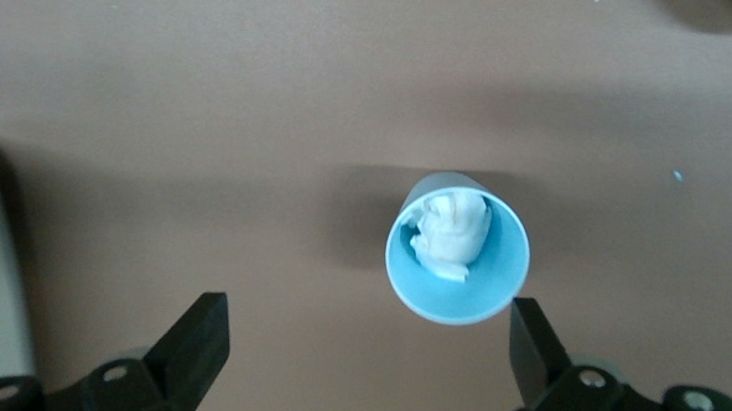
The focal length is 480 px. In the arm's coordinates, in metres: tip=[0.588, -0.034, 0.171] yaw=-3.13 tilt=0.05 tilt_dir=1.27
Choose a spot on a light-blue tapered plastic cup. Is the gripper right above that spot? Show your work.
Light-blue tapered plastic cup: at (439, 300)
Spot straight below the gripper: (389, 198)
Error right in the image ≈ 0.030 m
Error up in the image ≈ -0.046 m
Image right, in the arm's axes = (cos(yaw), sin(yaw)) = (cos(-3.13), sin(-3.13)) = (-1.000, -0.012)
Image up, in the arm's axes = (-sin(yaw), cos(yaw)) = (0.012, -1.000)
Move = error right × image right + error up × image up = 0.030 × (-1.000, -0.012) + (-0.046) × (0.012, -1.000) = (-0.031, 0.046) m
Target = tip + move = (0.588, -0.034) + (-0.031, 0.046) = (0.557, 0.012) m
Length of the move = √((-0.031)² + 0.046²) = 0.055 m
Lined up (within 0.02 m)? 0.055 ≥ 0.02, so no
